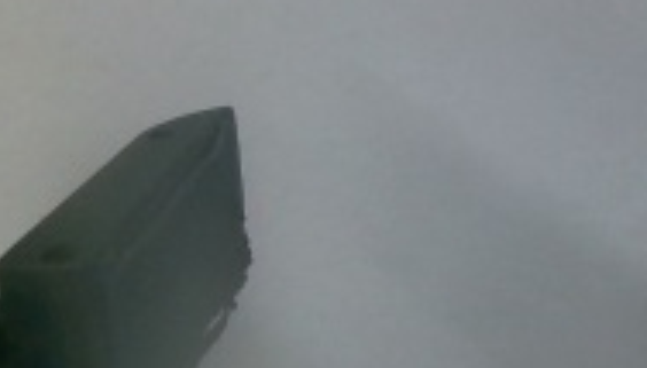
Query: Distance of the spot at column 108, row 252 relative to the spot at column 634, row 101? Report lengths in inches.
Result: 4.1
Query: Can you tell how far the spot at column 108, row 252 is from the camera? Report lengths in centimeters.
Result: 7.1
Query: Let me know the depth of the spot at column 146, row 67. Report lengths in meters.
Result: 0.167
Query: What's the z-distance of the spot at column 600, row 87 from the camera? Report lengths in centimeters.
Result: 13.8
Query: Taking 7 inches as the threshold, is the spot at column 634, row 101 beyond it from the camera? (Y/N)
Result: N
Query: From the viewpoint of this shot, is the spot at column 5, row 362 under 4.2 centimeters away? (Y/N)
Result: N
